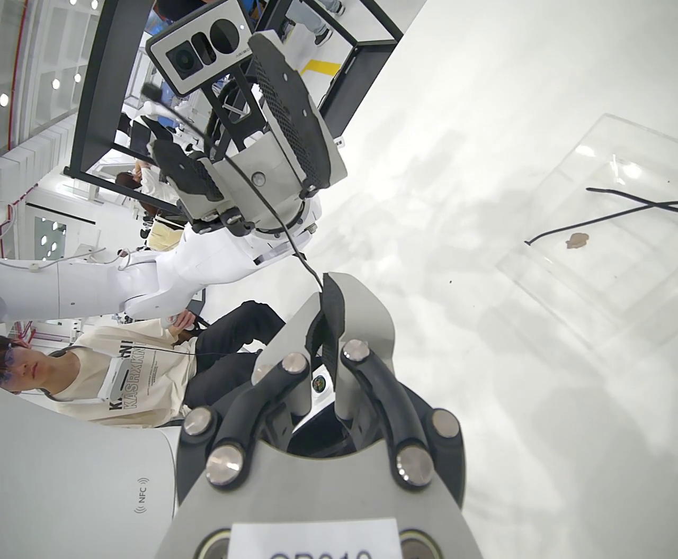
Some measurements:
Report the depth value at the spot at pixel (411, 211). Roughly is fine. roughly 30 cm
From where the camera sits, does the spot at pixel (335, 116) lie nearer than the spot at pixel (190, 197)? no
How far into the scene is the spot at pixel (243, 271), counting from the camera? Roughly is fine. roughly 36 cm
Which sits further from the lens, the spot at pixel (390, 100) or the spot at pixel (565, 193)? the spot at pixel (390, 100)
